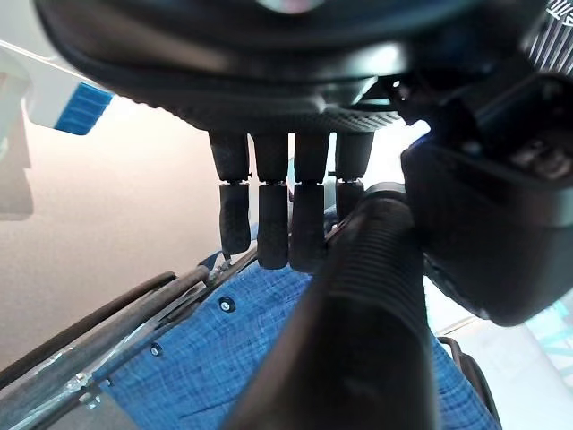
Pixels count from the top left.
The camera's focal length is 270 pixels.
what is distance between the surface at [397, 410] and the surface at [500, 295]
(A) 1.7 inches
(B) 0.9 inches
Answer: (A)
Which is the more distant of the surface at [263, 136] and the surface at [383, 65]?
(A) the surface at [383, 65]
(B) the surface at [263, 136]
Answer: (B)
What's the depth of the surface at [352, 250] in this frame?
(A) 1.5 inches
(B) 2.5 inches
Answer: (B)
What's the range from the camera to the surface at [302, 316]?
(A) 1.9 inches
(B) 1.0 inches
Answer: (A)
Depth to the surface at [397, 410], please.
(A) 0.9 inches
(B) 1.5 inches
Answer: (B)
Work out how far the surface at [500, 295] is from the camera's viewpoint.
(A) 2.5 inches
(B) 1.8 inches
Answer: (A)
Report the depth value at the surface at [535, 201].
(A) 0.3 inches
(B) 1.9 inches
(C) 0.5 inches
(D) 1.0 inches
Answer: (B)
